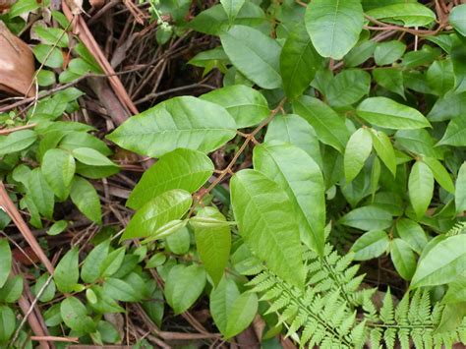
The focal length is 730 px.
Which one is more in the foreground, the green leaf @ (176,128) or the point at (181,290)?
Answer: The green leaf @ (176,128).
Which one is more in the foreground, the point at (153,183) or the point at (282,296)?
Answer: The point at (153,183).
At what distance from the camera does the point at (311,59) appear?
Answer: 49.2 centimeters.
